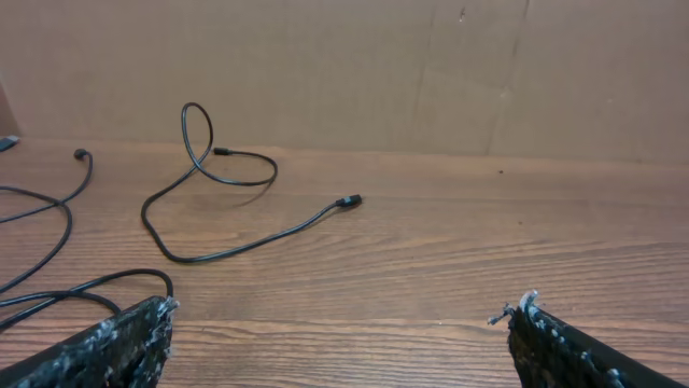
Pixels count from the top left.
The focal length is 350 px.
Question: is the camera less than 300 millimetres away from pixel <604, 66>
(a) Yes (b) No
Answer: (b)

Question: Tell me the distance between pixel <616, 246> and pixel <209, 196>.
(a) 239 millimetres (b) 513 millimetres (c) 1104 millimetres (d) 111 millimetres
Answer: (b)

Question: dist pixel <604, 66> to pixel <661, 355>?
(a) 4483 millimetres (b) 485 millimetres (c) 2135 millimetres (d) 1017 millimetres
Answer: (b)

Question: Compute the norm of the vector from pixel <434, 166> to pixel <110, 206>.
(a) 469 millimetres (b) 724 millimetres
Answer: (a)

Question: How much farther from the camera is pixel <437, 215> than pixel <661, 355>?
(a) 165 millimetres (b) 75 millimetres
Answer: (a)

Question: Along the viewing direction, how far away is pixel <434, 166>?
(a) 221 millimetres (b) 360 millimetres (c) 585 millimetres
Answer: (c)

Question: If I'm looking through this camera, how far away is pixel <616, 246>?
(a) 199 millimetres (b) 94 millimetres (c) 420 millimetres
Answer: (c)

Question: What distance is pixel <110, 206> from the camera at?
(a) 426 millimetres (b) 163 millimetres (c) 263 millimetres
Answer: (a)

